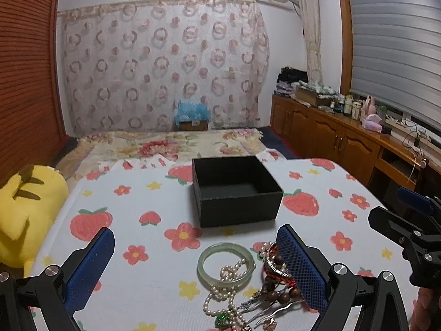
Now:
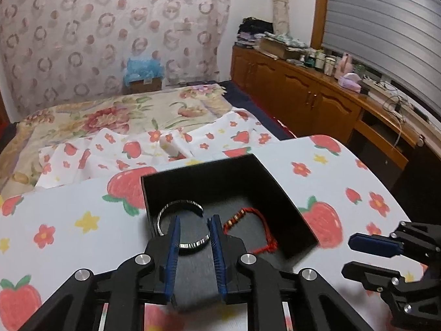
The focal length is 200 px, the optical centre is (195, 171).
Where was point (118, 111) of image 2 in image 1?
[169, 143]
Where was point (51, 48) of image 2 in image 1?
[111, 81]
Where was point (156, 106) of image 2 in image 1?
[201, 143]
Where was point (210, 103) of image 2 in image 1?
[248, 145]
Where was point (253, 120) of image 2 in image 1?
[282, 159]
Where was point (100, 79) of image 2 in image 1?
[153, 115]
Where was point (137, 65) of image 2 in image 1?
[187, 107]
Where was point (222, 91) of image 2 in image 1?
[259, 135]
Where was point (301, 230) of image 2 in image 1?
[275, 188]
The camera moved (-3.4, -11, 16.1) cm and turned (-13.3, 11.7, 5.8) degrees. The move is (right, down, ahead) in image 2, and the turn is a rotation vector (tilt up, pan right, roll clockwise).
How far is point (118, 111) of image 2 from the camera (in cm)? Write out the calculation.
Same point in image 1: (169, 143)
Lens distortion: too large to triangulate
Depth ≈ 103.1 cm
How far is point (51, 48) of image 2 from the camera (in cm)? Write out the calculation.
Same point in image 1: (111, 81)
Lens distortion: too large to triangulate
Depth ≈ 120.4 cm
